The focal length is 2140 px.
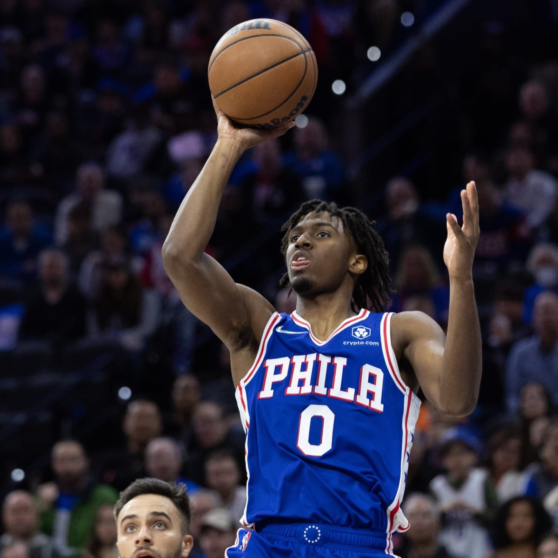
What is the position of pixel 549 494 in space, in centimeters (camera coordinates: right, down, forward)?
(178, 141, 1405)

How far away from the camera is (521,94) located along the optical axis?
21906mm

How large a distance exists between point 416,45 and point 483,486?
36.5 feet

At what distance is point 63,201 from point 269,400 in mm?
16857

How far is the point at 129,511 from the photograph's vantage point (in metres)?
8.43

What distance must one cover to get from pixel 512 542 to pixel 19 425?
22.6 ft

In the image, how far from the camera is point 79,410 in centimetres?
1920

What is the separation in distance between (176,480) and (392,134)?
9071mm

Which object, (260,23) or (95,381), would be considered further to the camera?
(95,381)

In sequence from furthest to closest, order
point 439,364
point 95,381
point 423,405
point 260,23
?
1. point 95,381
2. point 423,405
3. point 260,23
4. point 439,364

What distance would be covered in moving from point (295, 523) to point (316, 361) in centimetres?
68

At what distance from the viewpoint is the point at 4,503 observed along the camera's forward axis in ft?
53.6

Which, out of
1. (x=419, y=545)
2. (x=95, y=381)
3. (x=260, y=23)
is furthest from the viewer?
(x=95, y=381)

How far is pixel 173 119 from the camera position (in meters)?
24.8

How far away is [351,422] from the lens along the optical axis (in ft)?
24.3

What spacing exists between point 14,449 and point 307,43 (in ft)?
36.2

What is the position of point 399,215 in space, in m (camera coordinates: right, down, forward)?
(1.14, -0.60, 20.39)

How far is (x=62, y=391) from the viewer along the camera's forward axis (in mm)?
19672

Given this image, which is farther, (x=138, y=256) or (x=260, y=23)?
(x=138, y=256)

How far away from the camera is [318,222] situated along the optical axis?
8297 millimetres

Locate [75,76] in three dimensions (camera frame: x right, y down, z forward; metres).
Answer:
(-2.62, -2.61, 27.50)

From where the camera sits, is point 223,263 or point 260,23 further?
point 223,263

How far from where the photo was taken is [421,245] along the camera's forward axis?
762 inches
